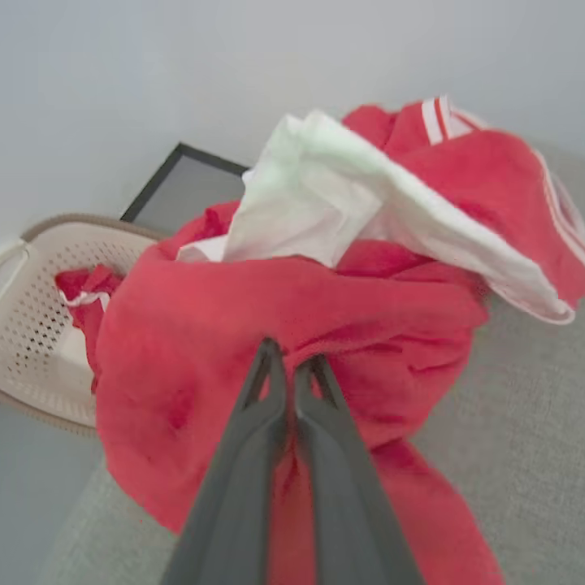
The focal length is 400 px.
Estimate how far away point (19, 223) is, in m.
0.482
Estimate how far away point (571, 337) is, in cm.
21.9
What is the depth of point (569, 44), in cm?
31.7
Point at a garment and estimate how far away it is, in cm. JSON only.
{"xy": [87, 285], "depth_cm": 54.3}
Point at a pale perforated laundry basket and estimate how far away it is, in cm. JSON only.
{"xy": [18, 344], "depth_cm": 52.1}
